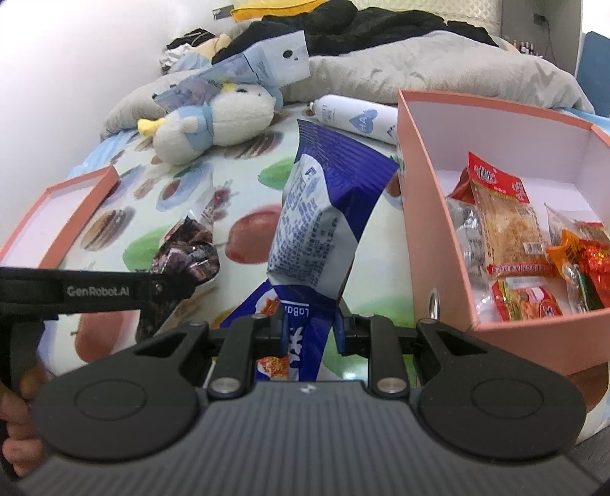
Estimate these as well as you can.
Operator: How far away does pixel (422,58) sit from the point where this was shot? Roughly is fine. Answer in a sentence.
Robot: The range from the camera to pixel (422,58) is 53 cm.
Operator: For my depth test, please say which of pixel (124,223) and pixel (193,58) is the farther object. Answer in a sentence.
Robot: Looking at pixel (124,223) and pixel (193,58), the one further back is pixel (193,58).
Operator: Depth of pixel (467,338) from the viewer? Roughly is fine. Answer in a sentence.
Robot: By my estimate, pixel (467,338) is 7 cm from the camera.
Operator: please estimate depth for pixel (414,255)
Roughly is fine. Answer in a sentence.
Robot: The distance between the lens and pixel (414,255) is 23 cm.
Operator: How far away from the viewer does pixel (259,226) sit? Roughly is fine. Answer in a sentence.
Robot: Along the camera's viewing axis, pixel (259,226) is 33 cm out.
